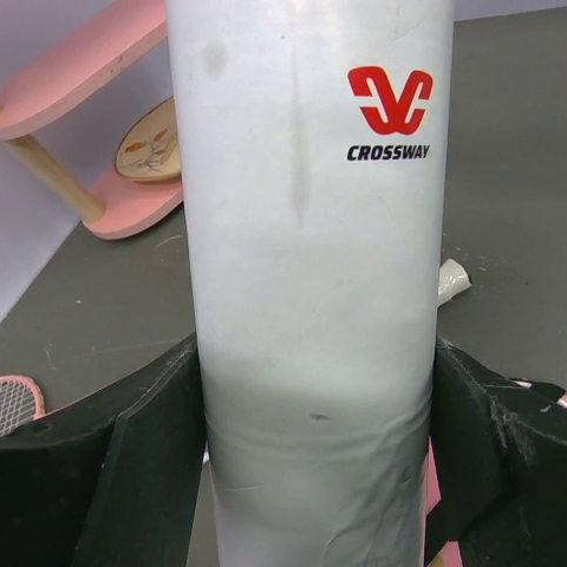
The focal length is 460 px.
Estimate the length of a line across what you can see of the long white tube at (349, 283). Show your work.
True size: about 5.5 cm
Edge pixels: (193, 283), (436, 283)
Size in the image = 436 - 193 = 243 px
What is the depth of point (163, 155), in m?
0.641
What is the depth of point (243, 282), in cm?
9.3
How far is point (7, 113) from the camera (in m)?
0.495
